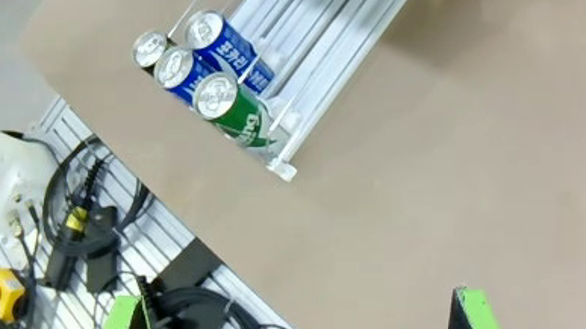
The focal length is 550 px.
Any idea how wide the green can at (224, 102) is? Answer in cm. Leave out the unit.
4.8
